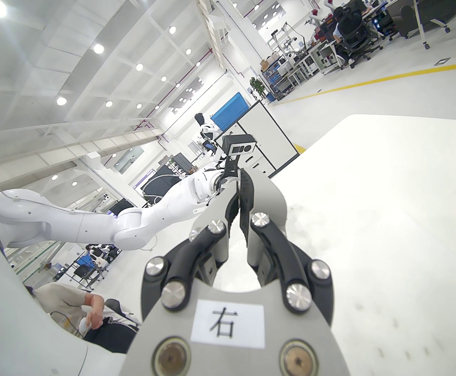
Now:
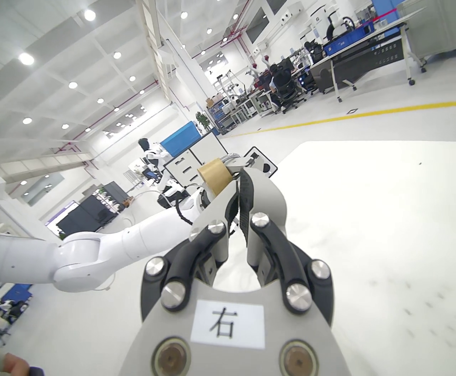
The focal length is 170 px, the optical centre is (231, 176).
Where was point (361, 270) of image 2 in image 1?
[354, 288]
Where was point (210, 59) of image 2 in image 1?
[265, 14]
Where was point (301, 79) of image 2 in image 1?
[376, 22]
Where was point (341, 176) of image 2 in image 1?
[377, 165]
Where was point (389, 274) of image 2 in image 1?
[382, 303]
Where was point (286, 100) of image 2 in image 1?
[355, 51]
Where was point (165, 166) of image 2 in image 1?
[215, 140]
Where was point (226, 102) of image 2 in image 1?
[283, 61]
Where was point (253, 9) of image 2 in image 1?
out of view
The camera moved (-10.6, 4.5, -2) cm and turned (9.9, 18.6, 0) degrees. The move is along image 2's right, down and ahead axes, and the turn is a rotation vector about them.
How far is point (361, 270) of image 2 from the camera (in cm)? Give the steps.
Match in image 1: (354, 288)
Lens distortion: too large to triangulate
Estimated depth: about 24.6 cm
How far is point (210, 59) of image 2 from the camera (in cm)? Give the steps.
Match in image 1: (265, 14)
Lens distortion: too large to triangulate
Estimated depth: about 650.7 cm
